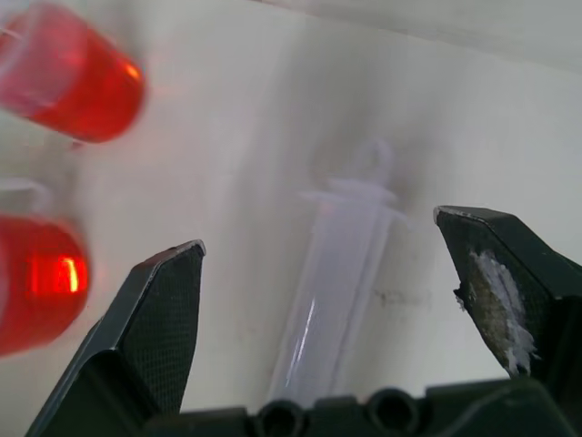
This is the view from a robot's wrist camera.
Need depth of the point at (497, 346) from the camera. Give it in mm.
I'd say 75 mm.

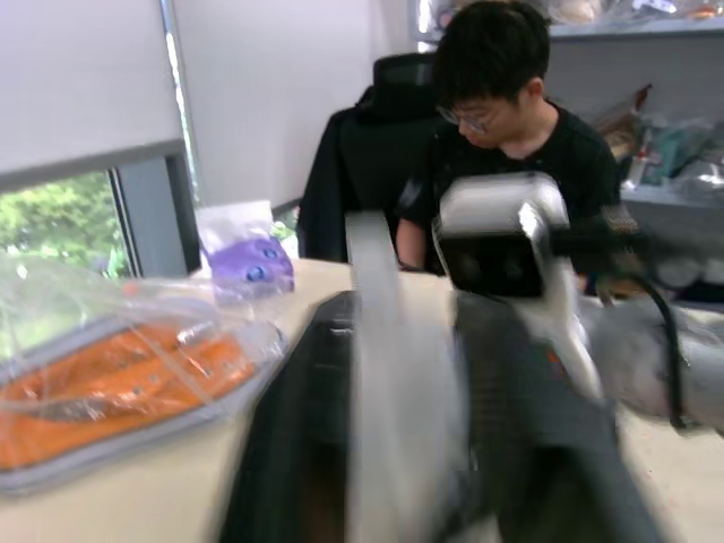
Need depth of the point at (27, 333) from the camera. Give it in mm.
I'd say 339 mm.

